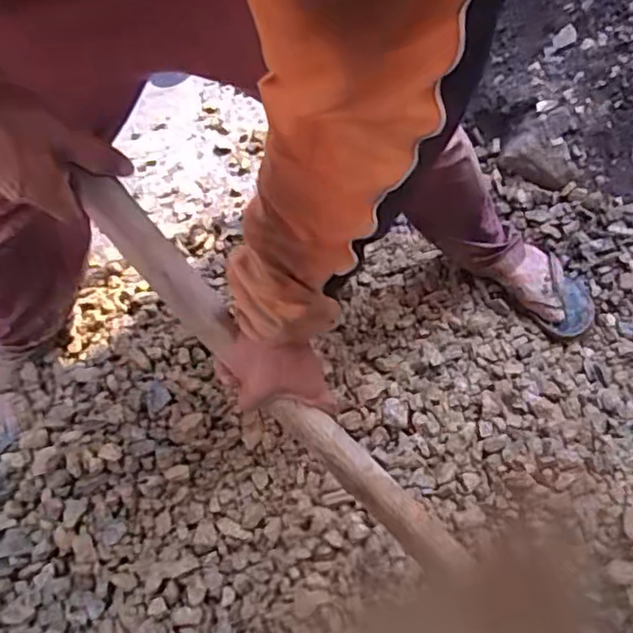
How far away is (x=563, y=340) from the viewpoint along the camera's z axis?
0.984 metres

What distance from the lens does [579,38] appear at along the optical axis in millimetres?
1139

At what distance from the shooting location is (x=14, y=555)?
0.937m

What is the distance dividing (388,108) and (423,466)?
0.573m

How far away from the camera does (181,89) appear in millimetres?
1363

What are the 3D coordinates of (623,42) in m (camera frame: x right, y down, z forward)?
(0.575, -0.510, 1.103)

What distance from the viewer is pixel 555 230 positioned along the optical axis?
3.553 ft

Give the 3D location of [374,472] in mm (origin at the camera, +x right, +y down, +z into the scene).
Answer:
(60, 147, 590)

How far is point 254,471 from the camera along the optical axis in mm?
946

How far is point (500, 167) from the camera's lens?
118.0 cm

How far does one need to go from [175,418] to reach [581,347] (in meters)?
0.640

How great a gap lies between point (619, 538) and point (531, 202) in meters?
0.625

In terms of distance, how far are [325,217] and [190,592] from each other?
62.3 cm

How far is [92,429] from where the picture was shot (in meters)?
0.968

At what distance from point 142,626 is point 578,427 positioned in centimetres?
62.9

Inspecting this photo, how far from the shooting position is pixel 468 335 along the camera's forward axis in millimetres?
998

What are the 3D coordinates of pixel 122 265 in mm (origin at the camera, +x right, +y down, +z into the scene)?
(-323, -88, 1155)
